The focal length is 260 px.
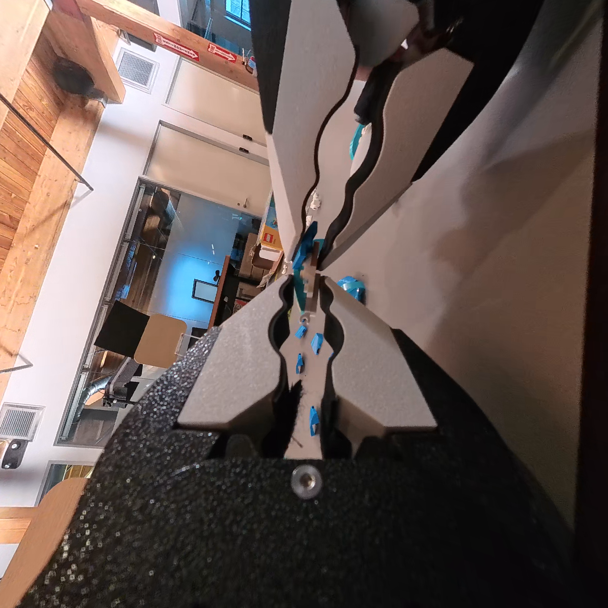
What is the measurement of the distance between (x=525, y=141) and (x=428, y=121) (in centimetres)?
4.0

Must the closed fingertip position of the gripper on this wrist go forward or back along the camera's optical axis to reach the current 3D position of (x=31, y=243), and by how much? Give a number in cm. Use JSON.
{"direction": "forward", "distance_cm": 303.9}

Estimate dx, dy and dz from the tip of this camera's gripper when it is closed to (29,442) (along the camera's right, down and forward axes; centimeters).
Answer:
(-331.3, 169.0, 293.1)

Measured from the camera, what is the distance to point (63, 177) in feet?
10.991

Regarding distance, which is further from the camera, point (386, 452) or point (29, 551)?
point (29, 551)

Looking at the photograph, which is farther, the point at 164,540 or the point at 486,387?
the point at 486,387

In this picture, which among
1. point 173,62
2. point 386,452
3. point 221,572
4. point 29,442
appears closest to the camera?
point 221,572

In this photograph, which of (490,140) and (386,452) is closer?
(386,452)

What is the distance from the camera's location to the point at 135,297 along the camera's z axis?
366.4 centimetres

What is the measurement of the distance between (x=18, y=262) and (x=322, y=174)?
4461mm

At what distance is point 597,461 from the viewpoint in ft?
0.211

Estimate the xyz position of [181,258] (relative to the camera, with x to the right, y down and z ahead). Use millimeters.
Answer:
(-1857, -688, 3861)

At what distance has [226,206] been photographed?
4.090 meters

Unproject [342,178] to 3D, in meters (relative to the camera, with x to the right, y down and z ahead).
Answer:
(0.048, -0.156, 0.318)

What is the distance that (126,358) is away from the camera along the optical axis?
1667 millimetres

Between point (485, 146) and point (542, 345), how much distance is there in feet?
0.316

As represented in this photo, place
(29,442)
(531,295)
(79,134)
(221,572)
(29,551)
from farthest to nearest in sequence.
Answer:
(79,134) > (29,442) > (29,551) > (531,295) > (221,572)

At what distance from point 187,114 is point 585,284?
5.243 m

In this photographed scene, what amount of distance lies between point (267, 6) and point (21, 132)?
4680 millimetres

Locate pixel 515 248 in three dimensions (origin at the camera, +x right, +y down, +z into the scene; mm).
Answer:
(79, -21, 96)

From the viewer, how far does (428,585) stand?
0.038 meters

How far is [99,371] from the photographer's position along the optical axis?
11.701 feet

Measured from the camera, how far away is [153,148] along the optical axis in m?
3.839

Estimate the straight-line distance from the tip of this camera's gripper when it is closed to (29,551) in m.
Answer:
0.813

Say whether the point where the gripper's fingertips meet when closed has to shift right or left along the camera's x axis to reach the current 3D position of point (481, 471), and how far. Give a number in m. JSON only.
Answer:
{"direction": "right", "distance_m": 0.038}

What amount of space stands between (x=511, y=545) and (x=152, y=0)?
5917mm

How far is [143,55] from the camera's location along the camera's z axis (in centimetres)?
383.1
